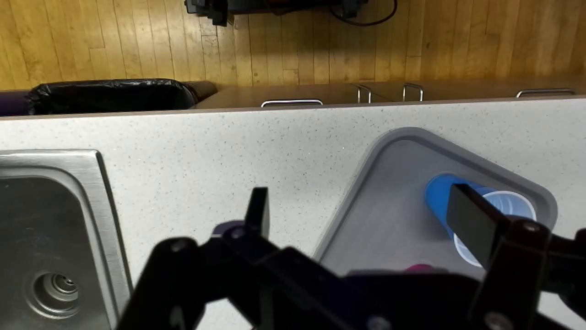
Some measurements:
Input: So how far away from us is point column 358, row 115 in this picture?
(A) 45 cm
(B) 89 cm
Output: A
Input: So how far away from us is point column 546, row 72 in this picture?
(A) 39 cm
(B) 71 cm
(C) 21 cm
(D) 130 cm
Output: D
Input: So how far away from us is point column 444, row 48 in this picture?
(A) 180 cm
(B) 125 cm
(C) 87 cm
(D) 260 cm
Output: B
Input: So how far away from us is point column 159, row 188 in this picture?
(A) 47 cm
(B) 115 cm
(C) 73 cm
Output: A
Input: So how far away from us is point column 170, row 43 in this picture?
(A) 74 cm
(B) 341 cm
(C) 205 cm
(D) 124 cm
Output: D
